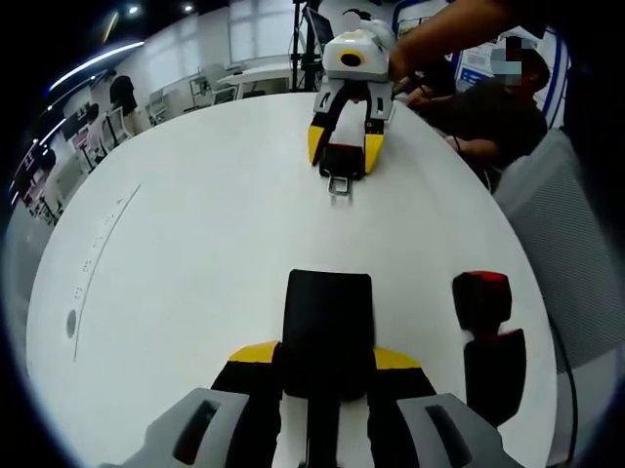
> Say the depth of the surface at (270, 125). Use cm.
Roughly 32.1 cm from the viewpoint.
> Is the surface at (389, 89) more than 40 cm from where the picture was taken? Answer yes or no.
no
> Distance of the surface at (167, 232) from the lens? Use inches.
The camera is 7.0 in from the surface at (167, 232).
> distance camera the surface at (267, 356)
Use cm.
Maybe 8.8 cm.
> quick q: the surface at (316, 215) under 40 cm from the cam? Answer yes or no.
yes
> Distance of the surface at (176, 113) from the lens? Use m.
Estimated at 2.283 m.
